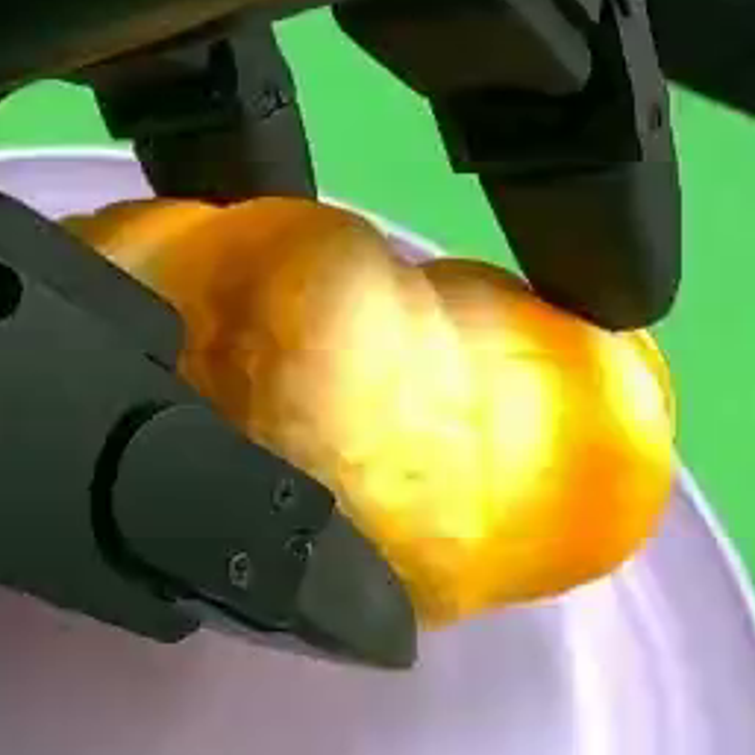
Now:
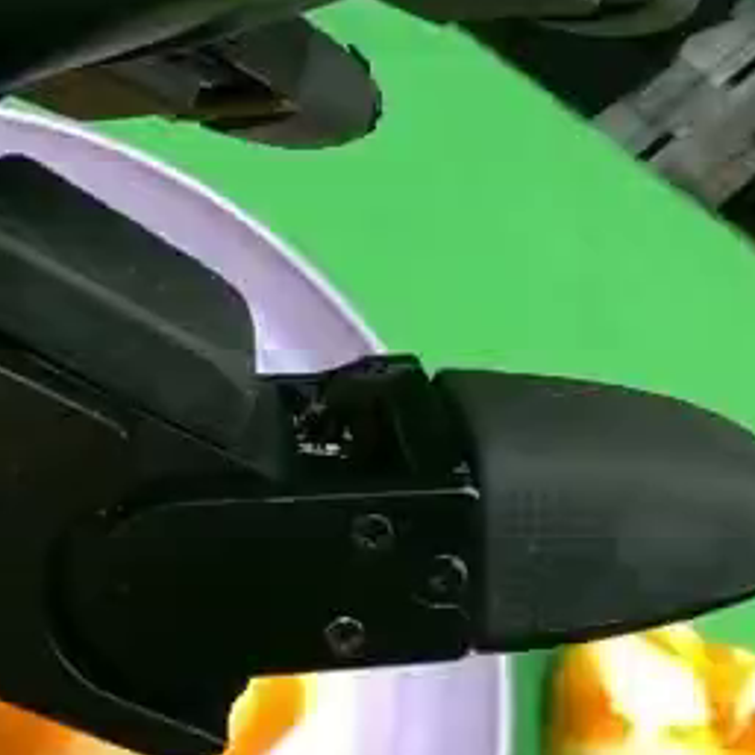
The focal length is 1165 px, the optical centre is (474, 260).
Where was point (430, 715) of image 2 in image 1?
[685, 691]
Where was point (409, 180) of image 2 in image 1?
hidden
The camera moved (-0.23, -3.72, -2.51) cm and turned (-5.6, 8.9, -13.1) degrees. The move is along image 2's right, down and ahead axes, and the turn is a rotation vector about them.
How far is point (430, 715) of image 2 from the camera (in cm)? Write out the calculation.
In image 1: (685, 691)
Lens distortion: small
Without the rotation = (685, 691) rotated by (5.6, -8.9, 13.1) degrees = (414, 578)
Shift in y = 578 − 715 = -137 px
Pixels from centre = 578 − 260 = 318 px
Depth = (focal length × move down − pixels from centre × move ahead) ÷ shift = (1165 × (-3.72) − 318 × (-2.51)) ÷ (-137) = (-4333.8 − (-798.18)) ÷ (-137) = -3535.62 ÷ (-137) = 25.8 cm
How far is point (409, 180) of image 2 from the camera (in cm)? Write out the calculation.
In image 1: hidden, so can't triangulate
Depth by eye ≈ 41.8 cm
